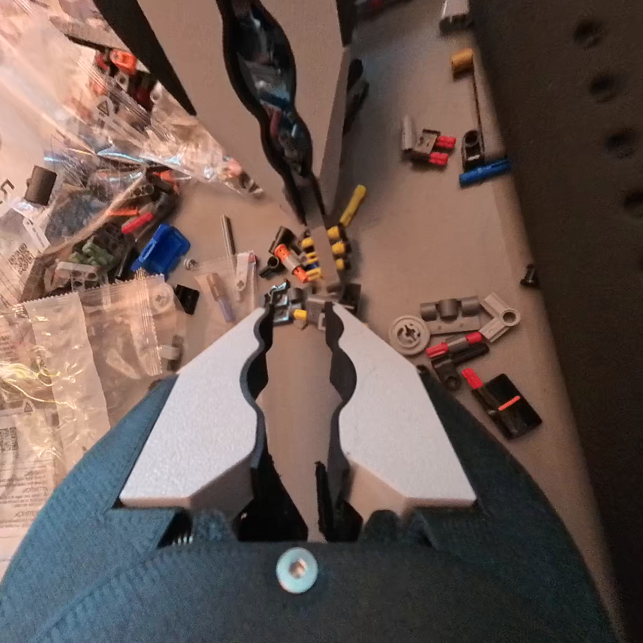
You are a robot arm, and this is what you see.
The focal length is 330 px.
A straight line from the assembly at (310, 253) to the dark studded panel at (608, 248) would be 4.5 inches long.
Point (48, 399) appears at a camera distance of 8.4 inches.
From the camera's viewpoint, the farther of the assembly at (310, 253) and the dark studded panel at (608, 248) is the assembly.
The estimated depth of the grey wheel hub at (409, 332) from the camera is 6.3 inches.
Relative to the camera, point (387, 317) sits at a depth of 6.6 inches.
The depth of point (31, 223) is 8.5 inches.
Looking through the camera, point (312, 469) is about 6.7 inches away.
